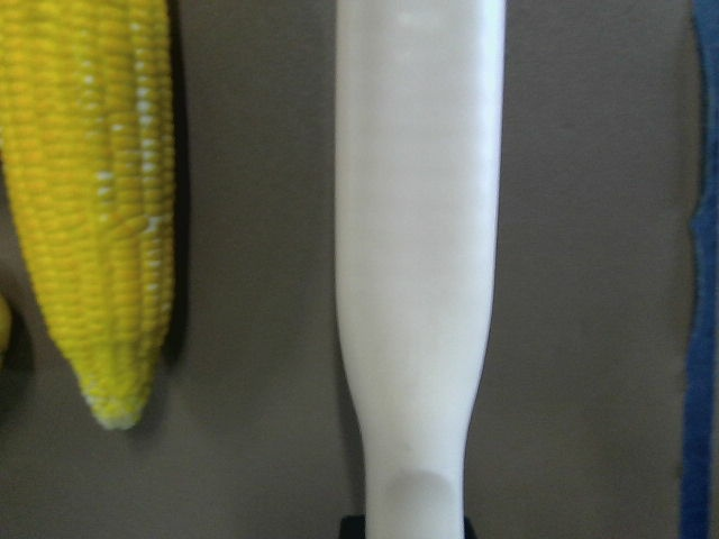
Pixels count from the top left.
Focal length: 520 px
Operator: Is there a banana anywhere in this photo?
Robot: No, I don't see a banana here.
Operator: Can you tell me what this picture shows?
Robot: A long, smooth white object that narrows toward the bottom runs down the middle of a dark gray surface, with a yellow ear of corn on the left and a strip of blue material along the right edge.
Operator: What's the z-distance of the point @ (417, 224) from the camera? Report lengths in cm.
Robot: Approximately 10.7 centimetres
